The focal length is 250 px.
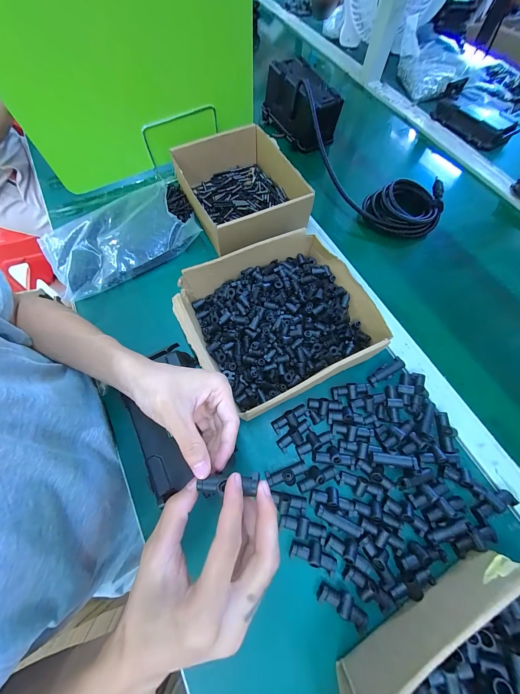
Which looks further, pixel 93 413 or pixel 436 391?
pixel 436 391

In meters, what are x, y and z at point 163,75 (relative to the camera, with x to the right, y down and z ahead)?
(-0.112, -0.315, 0.292)

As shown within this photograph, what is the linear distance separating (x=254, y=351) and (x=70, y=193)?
0.49m

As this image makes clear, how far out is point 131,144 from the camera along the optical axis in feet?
1.44

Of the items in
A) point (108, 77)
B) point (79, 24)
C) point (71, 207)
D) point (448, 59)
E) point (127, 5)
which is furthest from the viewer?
point (448, 59)

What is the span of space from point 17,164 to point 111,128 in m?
0.52

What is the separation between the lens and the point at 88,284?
0.41 metres

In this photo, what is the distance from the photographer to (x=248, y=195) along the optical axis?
475 mm

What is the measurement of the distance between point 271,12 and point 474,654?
5.674 feet

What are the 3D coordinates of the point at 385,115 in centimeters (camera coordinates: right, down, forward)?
(34.1, -63.0, 68.2)

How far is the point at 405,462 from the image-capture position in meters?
0.30

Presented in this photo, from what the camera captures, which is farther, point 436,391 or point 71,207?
point 71,207

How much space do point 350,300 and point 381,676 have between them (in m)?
0.38

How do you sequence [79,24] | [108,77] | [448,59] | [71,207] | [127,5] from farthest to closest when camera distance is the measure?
[448,59]
[71,207]
[108,77]
[79,24]
[127,5]

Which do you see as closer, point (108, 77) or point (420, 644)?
point (420, 644)

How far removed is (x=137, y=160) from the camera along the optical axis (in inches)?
18.72

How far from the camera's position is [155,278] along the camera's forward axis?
0.44m

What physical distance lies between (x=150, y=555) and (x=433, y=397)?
36.7 centimetres

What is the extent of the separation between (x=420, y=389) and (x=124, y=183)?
2.141 feet

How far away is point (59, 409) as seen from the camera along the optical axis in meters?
0.25

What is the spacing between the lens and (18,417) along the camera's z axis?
21.6 centimetres

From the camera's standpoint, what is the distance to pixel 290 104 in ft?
1.76

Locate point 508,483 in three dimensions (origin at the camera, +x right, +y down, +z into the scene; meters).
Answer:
(0.307, 0.169, 0.310)
